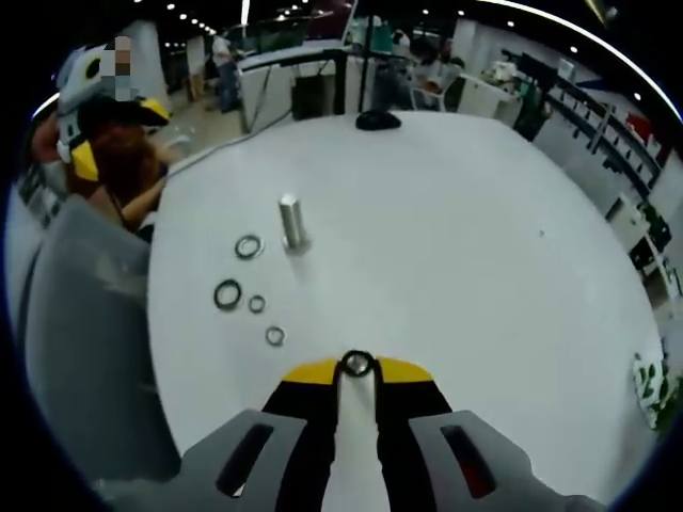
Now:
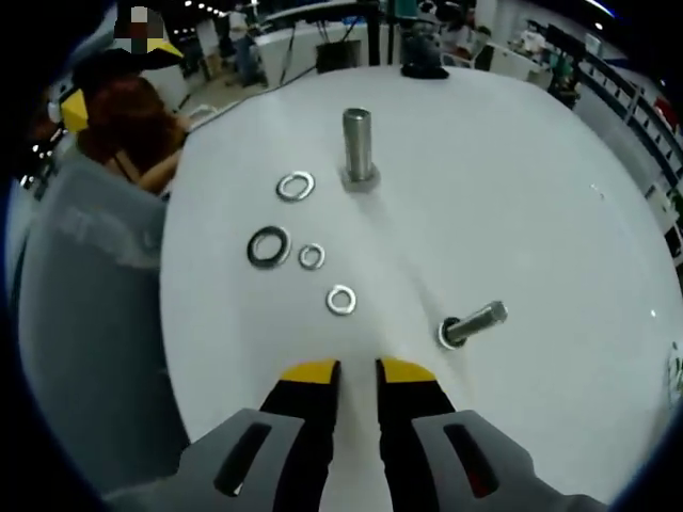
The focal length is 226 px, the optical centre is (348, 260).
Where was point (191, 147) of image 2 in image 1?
[169, 194]
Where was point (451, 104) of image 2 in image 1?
[394, 158]
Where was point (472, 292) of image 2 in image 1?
[375, 333]
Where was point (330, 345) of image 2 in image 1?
[269, 367]
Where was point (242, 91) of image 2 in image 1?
[221, 117]
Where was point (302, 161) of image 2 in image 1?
[256, 224]
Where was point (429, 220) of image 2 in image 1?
[347, 277]
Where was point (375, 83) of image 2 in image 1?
[328, 138]
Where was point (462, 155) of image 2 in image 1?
[389, 214]
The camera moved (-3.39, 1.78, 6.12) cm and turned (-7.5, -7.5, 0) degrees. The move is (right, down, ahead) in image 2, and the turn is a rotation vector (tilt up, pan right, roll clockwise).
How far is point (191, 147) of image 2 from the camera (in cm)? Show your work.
Match in image 1: (169, 194)
Lens distortion: too large to triangulate
Estimated depth ≈ 26.0 cm
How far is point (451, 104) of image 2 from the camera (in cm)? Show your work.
Match in image 1: (394, 158)
Lens distortion: too large to triangulate
Estimated depth ≈ 26.2 cm
